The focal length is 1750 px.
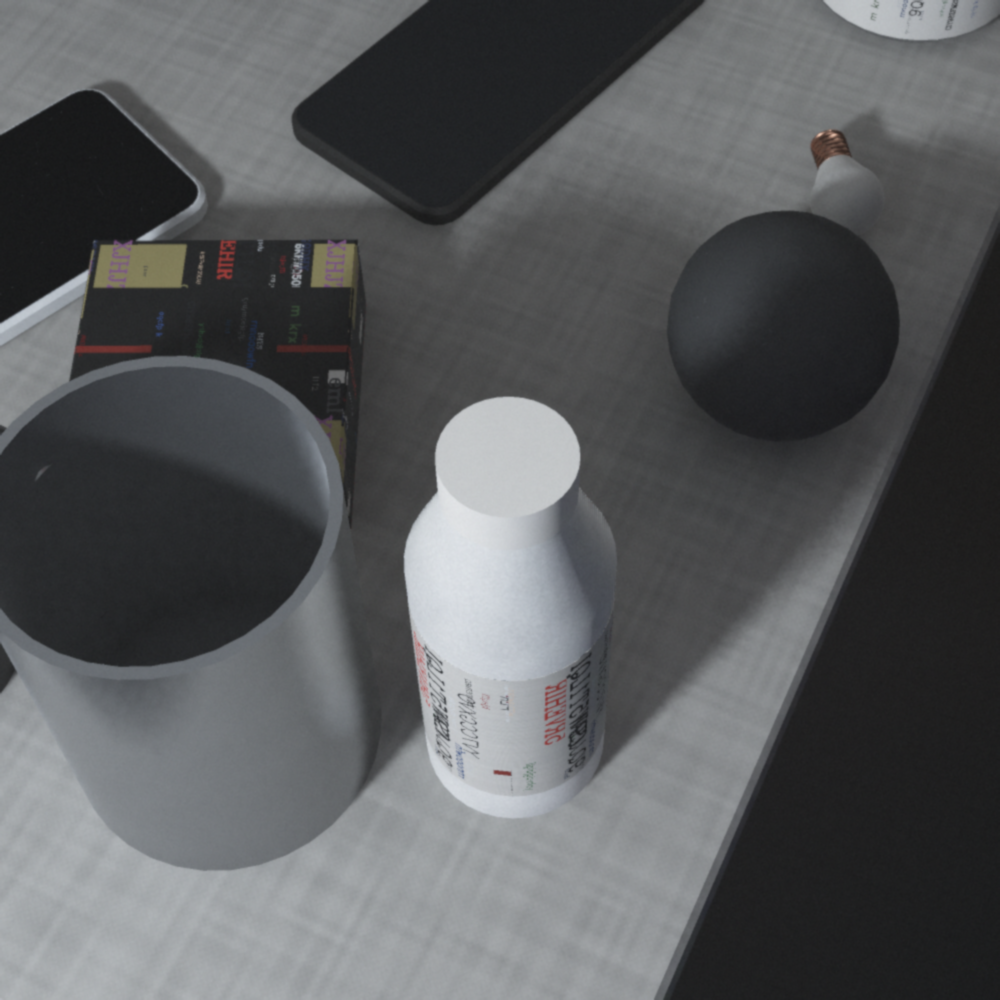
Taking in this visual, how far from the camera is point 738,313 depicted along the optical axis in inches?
18.94

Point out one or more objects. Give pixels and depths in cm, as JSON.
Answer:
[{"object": "bottle", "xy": [511, 611], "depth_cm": 37.9}, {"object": "bulb", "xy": [844, 185], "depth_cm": 55.3}]

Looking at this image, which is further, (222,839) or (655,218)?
(655,218)

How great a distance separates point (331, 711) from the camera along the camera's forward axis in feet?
1.384

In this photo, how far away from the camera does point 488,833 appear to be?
0.464m

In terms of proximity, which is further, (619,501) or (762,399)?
(619,501)

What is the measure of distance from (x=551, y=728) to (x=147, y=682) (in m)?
0.104

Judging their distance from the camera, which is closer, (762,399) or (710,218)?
(762,399)

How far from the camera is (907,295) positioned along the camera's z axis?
558mm

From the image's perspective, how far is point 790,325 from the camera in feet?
1.565

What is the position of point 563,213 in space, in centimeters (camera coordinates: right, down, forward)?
(2.1, -9.5, 57.9)

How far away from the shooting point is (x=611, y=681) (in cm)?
48.7

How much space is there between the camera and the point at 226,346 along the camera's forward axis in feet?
1.675

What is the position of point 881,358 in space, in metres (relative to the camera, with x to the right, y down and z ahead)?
(0.107, -0.040, 0.490)

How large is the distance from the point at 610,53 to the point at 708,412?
16.4 cm

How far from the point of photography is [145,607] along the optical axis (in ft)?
1.606

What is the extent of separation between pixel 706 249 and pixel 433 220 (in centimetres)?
11.1

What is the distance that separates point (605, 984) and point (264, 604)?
0.143m
